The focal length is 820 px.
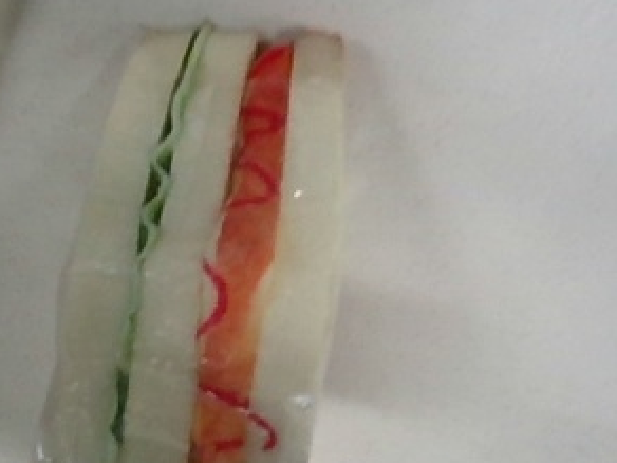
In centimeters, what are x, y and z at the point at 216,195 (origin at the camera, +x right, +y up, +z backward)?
(-1.8, 0.7, -16.1)

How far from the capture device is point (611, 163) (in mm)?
197

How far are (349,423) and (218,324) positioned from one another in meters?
0.089

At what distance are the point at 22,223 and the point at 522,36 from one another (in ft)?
0.425

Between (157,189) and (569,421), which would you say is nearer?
(157,189)

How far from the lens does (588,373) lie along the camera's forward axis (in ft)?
0.717

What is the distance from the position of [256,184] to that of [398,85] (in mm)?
49

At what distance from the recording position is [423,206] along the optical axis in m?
0.202

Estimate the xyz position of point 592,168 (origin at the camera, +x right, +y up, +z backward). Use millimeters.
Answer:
(68, 15, -197)

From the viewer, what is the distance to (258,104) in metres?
0.173

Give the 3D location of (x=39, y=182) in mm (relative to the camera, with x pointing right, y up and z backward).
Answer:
(-67, 12, -201)

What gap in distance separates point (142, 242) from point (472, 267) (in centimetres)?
8.9

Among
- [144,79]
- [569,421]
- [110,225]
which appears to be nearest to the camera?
[110,225]

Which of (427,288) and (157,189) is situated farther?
(427,288)

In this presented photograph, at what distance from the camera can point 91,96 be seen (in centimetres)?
19.2

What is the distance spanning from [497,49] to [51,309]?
5.09 inches

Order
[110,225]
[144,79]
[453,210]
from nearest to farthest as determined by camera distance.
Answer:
[110,225] < [144,79] < [453,210]

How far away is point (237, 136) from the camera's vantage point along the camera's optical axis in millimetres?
170

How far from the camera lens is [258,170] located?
16.4 cm

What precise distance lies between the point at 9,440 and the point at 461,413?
125 mm

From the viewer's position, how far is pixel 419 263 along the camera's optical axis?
20.7 centimetres

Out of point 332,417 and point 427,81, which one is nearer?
point 427,81

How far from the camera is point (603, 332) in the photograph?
8.42 inches
